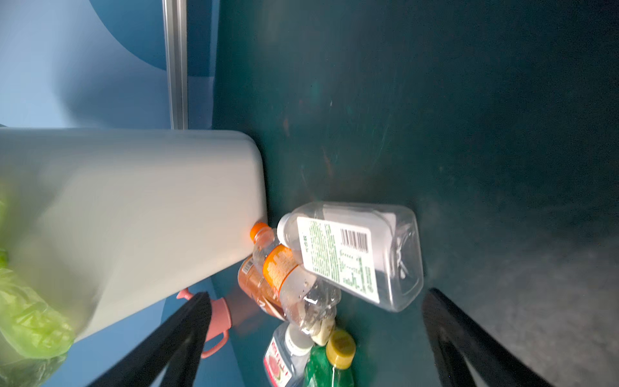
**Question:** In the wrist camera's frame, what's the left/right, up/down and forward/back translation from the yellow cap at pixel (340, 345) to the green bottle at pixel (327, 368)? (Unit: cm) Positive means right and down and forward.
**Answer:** (-1.3, 3.1, 0.9)

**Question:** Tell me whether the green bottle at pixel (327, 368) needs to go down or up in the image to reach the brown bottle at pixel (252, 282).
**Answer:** up

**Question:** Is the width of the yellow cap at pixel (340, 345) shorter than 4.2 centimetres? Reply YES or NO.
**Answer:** YES.

